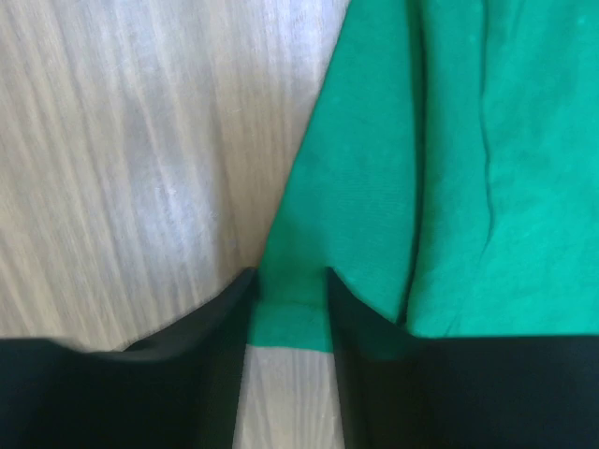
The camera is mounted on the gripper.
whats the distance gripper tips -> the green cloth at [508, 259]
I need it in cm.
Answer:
9.7 centimetres
